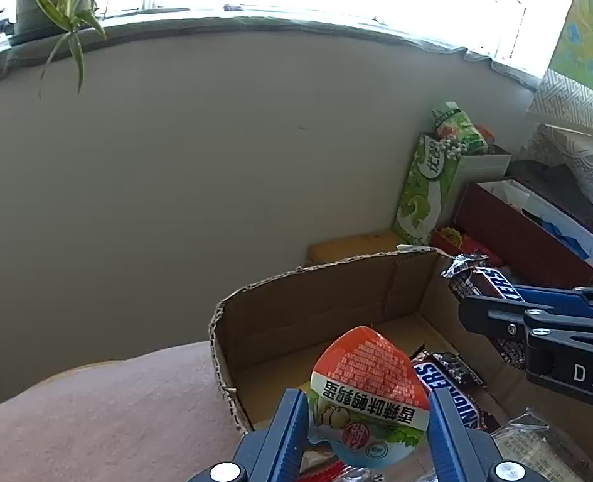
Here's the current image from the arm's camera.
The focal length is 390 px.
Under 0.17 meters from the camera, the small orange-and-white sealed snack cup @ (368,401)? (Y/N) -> Y
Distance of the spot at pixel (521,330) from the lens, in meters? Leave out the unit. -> 0.137
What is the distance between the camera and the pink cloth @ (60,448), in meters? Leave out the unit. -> 0.177
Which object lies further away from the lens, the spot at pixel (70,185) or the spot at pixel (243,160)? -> spot at pixel (243,160)
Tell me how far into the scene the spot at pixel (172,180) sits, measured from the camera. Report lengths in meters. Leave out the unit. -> 0.582
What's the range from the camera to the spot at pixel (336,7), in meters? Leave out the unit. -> 1.258
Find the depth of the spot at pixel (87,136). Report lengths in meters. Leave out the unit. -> 0.475
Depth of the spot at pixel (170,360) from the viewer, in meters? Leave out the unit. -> 0.242
